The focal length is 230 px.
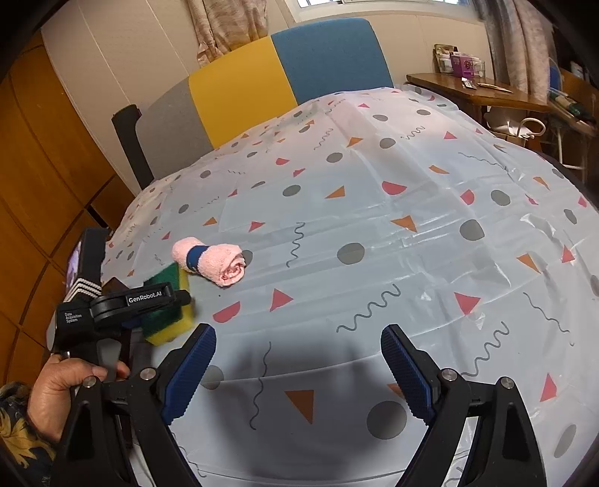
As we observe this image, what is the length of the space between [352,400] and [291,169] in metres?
0.380

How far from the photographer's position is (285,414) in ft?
0.522

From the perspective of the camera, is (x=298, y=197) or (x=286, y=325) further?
(x=298, y=197)

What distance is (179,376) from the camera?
70mm

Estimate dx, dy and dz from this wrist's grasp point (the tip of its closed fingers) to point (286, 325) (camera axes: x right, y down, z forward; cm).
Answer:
(-1.2, 2.4, 8.5)

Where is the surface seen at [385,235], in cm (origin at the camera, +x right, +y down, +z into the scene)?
(9.6, -2.8, 23.9)

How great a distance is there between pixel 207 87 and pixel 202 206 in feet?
1.998

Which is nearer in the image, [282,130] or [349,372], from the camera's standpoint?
[349,372]

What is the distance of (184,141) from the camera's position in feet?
2.621

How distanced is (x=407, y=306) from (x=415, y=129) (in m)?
0.332

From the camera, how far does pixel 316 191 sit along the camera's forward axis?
1.085 feet

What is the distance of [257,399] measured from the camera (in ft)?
0.570

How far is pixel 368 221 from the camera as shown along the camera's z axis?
10.27 inches

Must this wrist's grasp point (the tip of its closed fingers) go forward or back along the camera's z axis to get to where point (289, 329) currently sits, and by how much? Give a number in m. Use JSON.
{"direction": "forward", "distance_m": 0.081}

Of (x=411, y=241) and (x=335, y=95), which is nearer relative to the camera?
(x=411, y=241)

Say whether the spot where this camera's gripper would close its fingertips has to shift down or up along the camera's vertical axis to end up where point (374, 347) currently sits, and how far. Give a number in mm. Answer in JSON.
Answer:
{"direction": "down", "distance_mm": 34}

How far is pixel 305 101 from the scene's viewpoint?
68.7 centimetres

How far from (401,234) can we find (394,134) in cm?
21.2

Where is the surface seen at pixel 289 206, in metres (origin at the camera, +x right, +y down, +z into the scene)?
(-0.011, -0.081, 0.331)

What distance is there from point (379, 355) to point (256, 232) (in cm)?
22.7

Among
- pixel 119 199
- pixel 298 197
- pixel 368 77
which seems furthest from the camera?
pixel 119 199

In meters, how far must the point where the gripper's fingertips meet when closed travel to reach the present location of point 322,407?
0.085

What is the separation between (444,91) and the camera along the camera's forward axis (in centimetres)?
51.6

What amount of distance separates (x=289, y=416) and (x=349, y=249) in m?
0.176

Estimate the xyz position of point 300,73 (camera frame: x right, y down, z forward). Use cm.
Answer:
(1.0, -66.7, 61.7)

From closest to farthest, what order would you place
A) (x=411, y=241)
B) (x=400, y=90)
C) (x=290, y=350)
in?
(x=290, y=350) < (x=411, y=241) < (x=400, y=90)

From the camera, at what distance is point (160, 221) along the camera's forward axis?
48.8 centimetres
